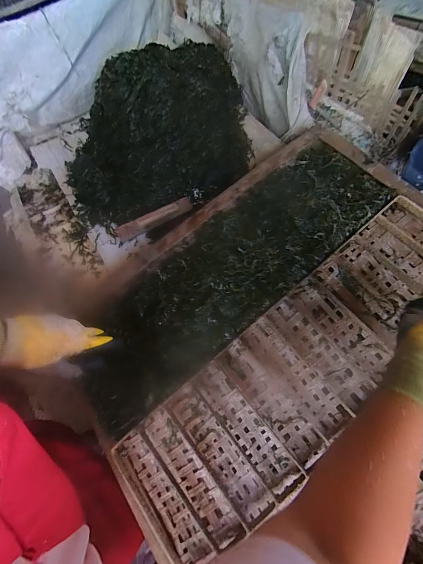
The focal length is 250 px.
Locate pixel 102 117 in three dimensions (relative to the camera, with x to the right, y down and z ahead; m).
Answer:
(-0.302, -0.458, 0.704)

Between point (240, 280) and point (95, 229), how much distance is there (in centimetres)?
41.1

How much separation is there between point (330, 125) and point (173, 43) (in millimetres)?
570

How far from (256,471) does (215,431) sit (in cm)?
8.9

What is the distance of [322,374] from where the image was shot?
448 mm

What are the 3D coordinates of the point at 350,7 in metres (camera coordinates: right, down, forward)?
(0.297, -0.587, 0.541)

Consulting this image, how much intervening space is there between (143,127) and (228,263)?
0.46 metres

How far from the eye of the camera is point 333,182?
0.53 metres

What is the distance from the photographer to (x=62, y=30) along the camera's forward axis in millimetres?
659

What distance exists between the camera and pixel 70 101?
2.493 ft

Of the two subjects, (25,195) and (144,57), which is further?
(25,195)

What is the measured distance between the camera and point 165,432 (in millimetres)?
456

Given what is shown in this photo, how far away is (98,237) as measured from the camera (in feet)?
2.12

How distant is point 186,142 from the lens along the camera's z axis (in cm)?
68.3

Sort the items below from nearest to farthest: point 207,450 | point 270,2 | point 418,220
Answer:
point 207,450
point 418,220
point 270,2

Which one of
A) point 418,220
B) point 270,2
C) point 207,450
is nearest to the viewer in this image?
point 207,450

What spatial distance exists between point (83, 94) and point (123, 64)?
0.25 meters

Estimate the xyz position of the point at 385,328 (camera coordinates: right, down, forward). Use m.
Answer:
(0.311, 0.083, 0.451)

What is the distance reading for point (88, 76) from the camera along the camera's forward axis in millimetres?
756

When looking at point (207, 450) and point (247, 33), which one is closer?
point (207, 450)

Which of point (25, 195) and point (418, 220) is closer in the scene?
point (418, 220)

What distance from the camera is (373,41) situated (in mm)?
557

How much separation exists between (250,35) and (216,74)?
116 millimetres
